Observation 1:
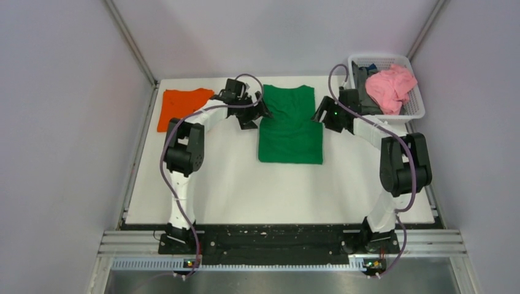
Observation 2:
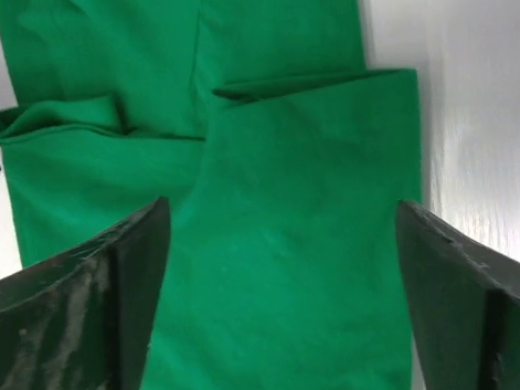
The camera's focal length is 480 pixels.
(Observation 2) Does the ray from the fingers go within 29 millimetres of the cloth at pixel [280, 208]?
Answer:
No.
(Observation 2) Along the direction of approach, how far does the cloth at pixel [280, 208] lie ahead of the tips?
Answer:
32 millimetres.
